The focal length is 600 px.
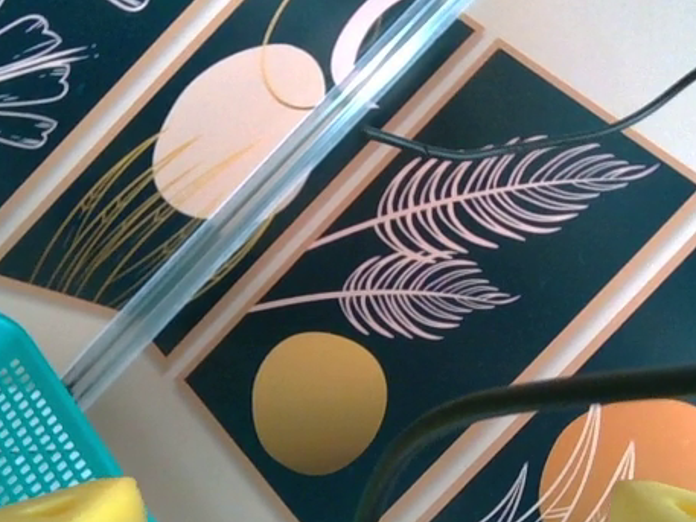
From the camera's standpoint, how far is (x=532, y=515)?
0.64 metres

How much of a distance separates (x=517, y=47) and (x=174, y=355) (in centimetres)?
61.2

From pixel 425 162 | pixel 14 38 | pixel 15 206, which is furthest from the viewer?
pixel 425 162

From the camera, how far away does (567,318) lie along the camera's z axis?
683 millimetres

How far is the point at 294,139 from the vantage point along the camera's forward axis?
81.8cm

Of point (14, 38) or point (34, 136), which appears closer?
point (14, 38)

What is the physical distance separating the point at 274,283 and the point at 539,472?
0.40 metres

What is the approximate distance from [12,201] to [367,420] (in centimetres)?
44.9

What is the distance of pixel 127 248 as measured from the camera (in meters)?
0.75

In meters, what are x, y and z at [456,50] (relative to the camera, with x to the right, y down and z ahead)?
(0.145, -0.280, 0.812)

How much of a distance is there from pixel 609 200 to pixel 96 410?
0.73m

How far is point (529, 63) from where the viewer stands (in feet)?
2.55

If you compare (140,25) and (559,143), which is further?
(559,143)

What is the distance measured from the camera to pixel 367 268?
773 millimetres

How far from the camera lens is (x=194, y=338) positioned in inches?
32.34

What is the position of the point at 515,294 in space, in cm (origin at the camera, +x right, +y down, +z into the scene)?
(19.9, 4.0, 70.9)

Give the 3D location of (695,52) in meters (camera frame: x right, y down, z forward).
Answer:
(0.416, -0.250, 0.717)

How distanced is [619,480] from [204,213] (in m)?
0.59

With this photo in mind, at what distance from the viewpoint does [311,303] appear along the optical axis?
785 mm

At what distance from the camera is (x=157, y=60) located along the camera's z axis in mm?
599

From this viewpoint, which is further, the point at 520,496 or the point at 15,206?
the point at 520,496

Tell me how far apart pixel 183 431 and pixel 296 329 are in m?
0.20

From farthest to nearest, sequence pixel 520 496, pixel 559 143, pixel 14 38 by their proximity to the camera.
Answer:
pixel 559 143 → pixel 520 496 → pixel 14 38
